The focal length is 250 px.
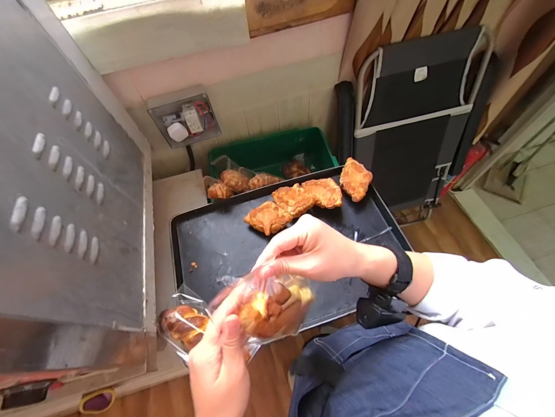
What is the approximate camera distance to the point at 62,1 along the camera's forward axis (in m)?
0.54

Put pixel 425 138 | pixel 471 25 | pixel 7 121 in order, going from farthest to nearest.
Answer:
pixel 425 138 > pixel 471 25 > pixel 7 121

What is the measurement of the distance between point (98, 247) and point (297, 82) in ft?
2.36

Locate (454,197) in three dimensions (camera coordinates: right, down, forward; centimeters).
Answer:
(106.0, -6.5, 148.5)

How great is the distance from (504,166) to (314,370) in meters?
1.66

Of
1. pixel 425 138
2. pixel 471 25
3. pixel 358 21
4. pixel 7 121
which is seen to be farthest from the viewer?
pixel 425 138

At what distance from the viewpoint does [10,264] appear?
0.26 meters

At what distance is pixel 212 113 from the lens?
2.463 ft

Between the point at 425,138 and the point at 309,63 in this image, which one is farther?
the point at 425,138

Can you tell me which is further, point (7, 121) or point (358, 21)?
point (358, 21)

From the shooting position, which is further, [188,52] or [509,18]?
[509,18]

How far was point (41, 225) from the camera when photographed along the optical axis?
0.32 m

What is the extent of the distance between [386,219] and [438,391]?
1.664 feet

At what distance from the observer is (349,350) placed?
1.296 ft

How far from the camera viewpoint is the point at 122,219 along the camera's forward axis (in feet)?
1.65

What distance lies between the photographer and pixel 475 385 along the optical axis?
20.2cm

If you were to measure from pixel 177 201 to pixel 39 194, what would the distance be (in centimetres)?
48.6

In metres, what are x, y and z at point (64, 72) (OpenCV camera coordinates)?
(-0.382, -0.243, 0.446)

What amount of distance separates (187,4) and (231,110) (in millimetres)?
314

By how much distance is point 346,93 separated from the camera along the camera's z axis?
83.4 centimetres

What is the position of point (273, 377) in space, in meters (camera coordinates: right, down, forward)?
(-0.022, 0.823, 1.209)

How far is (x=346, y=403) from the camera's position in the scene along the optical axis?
0.26 m

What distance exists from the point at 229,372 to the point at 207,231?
51.5 centimetres
